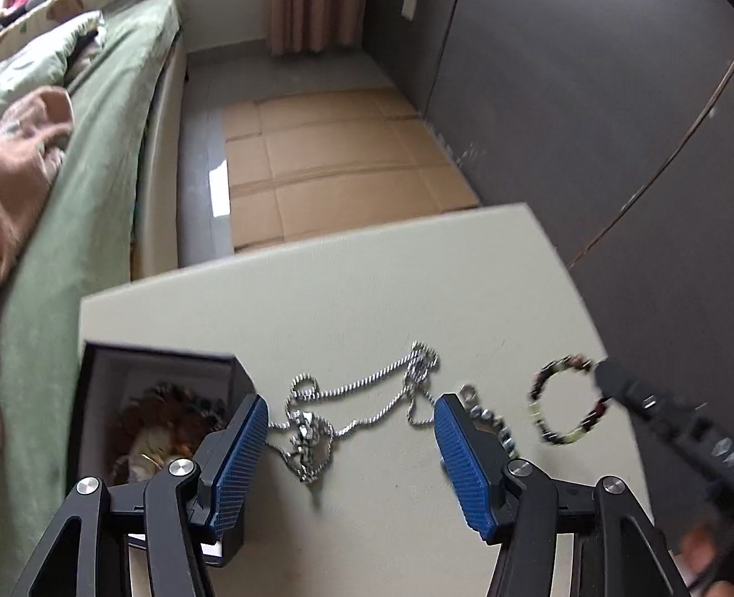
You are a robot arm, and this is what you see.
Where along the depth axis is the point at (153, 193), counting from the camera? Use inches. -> The point at (153, 193) sits 20.1 inches from the camera.
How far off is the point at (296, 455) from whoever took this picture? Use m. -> The camera is separated from the point at (296, 455) by 0.197 metres.
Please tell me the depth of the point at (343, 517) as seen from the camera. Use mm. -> From where the picture was taken, the point at (343, 517) is about 182 millimetres away.
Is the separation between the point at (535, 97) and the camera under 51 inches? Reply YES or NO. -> YES.
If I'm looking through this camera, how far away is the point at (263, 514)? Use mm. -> The z-distance from the camera to the point at (263, 514) is 176 millimetres.
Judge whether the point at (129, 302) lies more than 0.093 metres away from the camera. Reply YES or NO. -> YES.
